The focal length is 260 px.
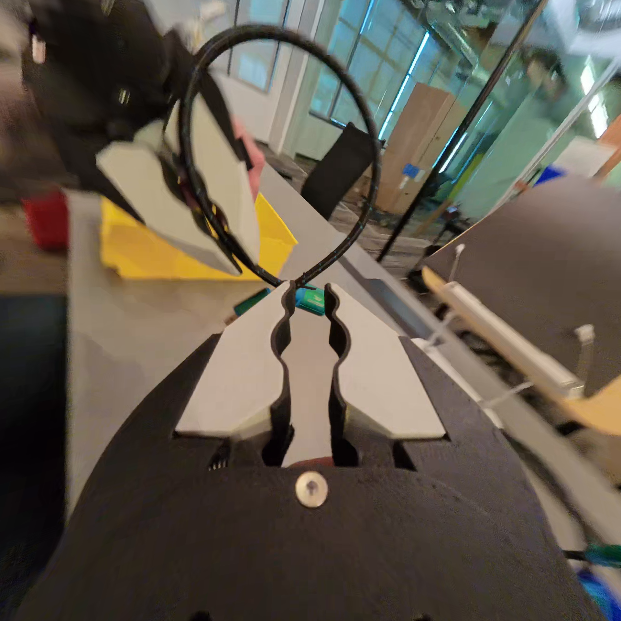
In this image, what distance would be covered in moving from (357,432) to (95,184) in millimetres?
174

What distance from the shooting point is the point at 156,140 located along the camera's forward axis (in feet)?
0.50

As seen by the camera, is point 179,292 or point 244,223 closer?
point 244,223

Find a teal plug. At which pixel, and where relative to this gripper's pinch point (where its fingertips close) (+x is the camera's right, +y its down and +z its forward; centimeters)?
(310, 300), offset (0.0, 0.7, 3.9)

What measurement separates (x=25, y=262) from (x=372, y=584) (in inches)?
67.13

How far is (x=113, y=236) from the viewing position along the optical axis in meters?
0.34

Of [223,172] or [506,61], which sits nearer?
[223,172]

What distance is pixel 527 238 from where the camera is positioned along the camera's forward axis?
17.20 inches

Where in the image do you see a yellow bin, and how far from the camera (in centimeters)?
[151, 252], 38.5 centimeters

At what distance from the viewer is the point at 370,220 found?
3960mm

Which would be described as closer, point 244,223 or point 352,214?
point 244,223

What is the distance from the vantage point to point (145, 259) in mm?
391

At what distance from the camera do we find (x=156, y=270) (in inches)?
16.33

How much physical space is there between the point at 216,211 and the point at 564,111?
5.17m

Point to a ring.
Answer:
(350, 82)

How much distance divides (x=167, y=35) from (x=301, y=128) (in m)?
5.66

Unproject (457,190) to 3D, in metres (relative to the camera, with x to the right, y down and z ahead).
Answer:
(2.568, -2.089, 4.542)

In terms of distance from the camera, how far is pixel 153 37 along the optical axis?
131 mm

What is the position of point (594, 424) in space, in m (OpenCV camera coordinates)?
(0.343, 0.138, 0.314)

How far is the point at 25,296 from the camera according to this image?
0.34 metres
